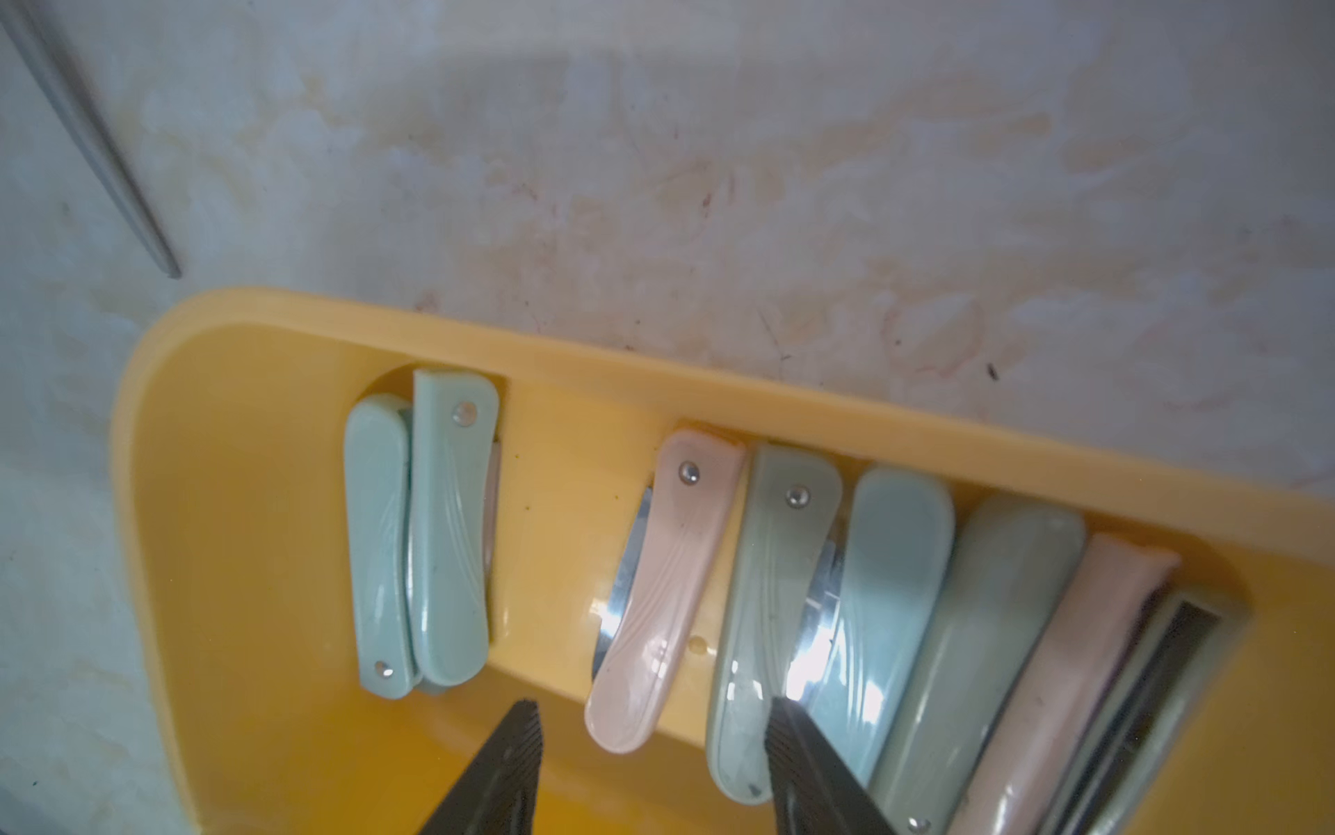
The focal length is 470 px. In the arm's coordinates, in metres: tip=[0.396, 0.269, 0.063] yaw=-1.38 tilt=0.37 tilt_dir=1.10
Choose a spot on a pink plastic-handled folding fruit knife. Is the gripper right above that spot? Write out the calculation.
Pink plastic-handled folding fruit knife: pixel (661, 577)
Spot straight below the gripper: (699, 601)
Error right in the image ~ -0.010 m
Error up in the image ~ 0.006 m
Image right, in the arm's axes = (cos(yaw), sin(yaw)) = (cos(-1.38), sin(-1.38)) = (0.190, -0.982)
Image up, in the arm's axes = (-sin(yaw), cos(yaw)) = (0.982, 0.190)
Move = error right * image right + error up * image up = -0.010 * (0.190, -0.982) + 0.006 * (0.982, 0.190) = (0.004, 0.011) m
New position = tip + move = (0.396, 0.269) + (0.004, 0.011) = (0.400, 0.280) m
Distance to move = sqrt(0.004**2 + 0.011**2) = 0.012 m
Lined up (within 0.02 m)? 0.012 < 0.02, so yes
